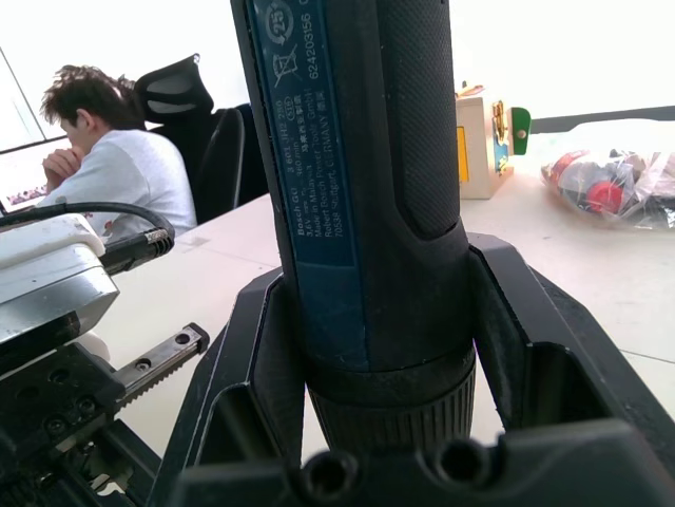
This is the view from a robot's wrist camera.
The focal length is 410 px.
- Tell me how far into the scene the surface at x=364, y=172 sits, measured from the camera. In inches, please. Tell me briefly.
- Looks like 2.5 in.
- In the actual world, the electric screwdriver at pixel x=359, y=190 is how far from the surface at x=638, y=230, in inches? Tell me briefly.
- I get 15.8 in.
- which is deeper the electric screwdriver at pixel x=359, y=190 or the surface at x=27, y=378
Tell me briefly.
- The surface at x=27, y=378 is further away.
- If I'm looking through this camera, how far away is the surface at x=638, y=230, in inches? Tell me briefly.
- 14.4 in, roughly.
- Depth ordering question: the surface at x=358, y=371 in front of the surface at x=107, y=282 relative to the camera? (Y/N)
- Y.
